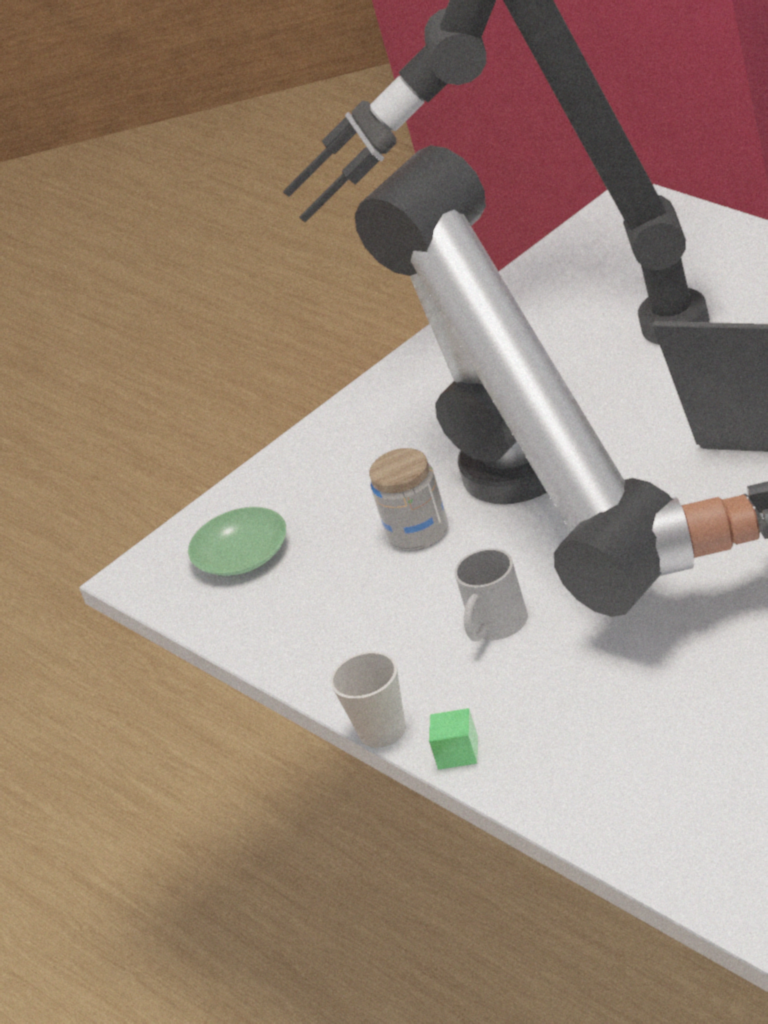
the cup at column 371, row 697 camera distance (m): 2.97
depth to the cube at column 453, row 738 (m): 2.94
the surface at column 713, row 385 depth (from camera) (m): 3.19
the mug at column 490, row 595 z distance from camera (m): 3.08
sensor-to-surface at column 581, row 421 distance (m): 3.03
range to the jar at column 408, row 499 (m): 3.23
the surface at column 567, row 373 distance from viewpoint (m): 3.49
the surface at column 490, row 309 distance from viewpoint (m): 3.07
